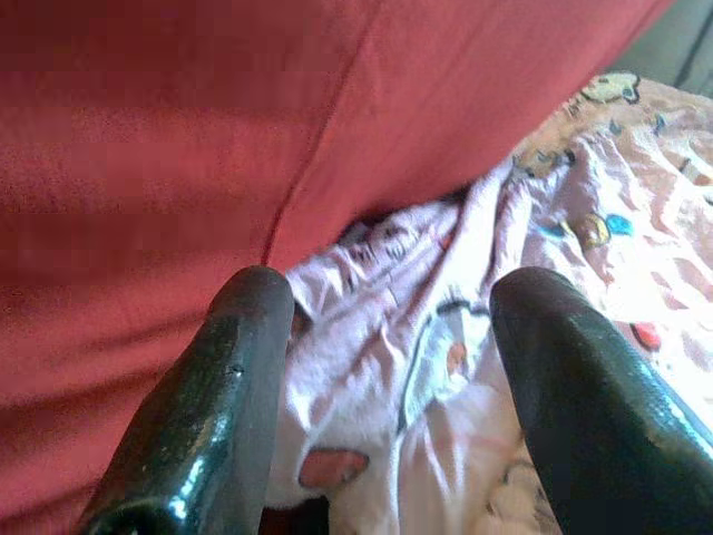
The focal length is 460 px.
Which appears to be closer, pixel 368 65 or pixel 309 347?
pixel 368 65

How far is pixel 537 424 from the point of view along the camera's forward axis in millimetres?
81

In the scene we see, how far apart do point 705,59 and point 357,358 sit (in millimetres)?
1419

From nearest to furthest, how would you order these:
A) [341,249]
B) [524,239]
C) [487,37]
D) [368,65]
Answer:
[368,65]
[487,37]
[341,249]
[524,239]

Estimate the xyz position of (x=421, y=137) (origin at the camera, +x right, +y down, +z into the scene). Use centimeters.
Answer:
(4.8, -9.4, 32.3)

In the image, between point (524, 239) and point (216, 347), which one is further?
point (524, 239)

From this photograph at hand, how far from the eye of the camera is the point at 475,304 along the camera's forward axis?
1.435ft

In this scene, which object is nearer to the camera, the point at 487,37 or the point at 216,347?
the point at 216,347

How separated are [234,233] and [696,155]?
3.392 feet

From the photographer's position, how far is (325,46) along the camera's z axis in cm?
14.0

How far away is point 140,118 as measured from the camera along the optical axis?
11.3 cm

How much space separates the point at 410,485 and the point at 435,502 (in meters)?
0.022

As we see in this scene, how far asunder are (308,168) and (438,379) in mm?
253

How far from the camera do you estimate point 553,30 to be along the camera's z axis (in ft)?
1.052

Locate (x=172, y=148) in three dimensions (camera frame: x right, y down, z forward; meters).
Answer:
(-0.053, -0.034, 0.129)

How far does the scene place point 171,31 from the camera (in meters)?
0.100

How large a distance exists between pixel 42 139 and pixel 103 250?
49 mm

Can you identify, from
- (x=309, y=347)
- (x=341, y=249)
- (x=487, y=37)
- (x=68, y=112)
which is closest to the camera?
(x=68, y=112)

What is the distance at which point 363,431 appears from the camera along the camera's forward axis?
352mm

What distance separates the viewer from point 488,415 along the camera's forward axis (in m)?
0.386

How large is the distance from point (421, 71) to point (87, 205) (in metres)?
0.164

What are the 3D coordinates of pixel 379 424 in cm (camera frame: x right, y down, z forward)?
(1.9, 12.4, 35.6)

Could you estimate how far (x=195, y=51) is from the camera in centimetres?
10.8
